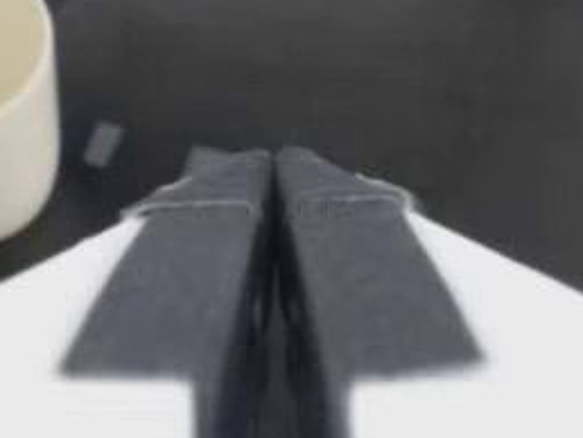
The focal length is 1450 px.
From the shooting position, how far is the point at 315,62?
550 mm

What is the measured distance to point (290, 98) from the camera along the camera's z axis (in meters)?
0.542

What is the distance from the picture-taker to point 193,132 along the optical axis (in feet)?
1.751

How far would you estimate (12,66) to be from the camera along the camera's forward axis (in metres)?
0.500

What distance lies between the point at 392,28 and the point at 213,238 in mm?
471

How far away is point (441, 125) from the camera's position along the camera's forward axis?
1.760ft

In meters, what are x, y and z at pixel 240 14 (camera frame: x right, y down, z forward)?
(-0.020, -0.080, 0.561)

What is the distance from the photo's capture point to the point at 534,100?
0.542 m

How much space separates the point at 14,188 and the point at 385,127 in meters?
0.139

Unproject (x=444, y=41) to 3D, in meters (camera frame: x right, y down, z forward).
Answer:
(0.059, -0.069, 0.555)

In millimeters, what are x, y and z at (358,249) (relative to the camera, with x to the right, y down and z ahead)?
(4, 2, 92)

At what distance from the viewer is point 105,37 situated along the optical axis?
55.5cm

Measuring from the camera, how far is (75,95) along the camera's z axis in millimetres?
542

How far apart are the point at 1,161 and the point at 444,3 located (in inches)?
7.65

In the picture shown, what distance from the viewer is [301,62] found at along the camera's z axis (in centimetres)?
55.0
